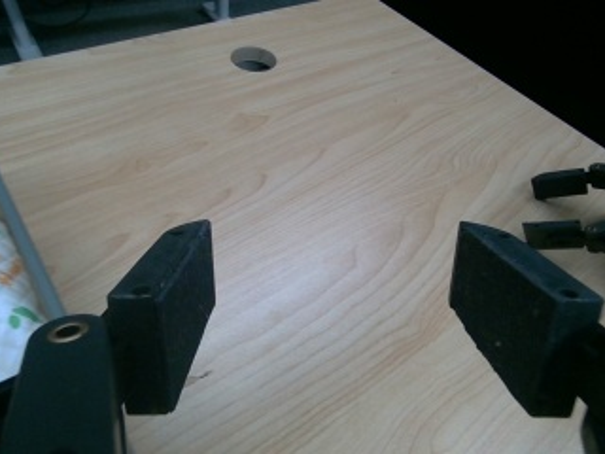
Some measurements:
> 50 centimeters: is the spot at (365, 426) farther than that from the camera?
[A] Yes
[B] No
B
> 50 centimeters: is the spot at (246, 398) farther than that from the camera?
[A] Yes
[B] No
B
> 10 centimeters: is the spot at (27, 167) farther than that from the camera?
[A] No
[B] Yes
B
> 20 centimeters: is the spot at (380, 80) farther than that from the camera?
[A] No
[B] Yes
B
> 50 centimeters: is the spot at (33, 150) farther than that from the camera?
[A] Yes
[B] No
B
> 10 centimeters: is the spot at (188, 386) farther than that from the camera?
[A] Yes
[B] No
A
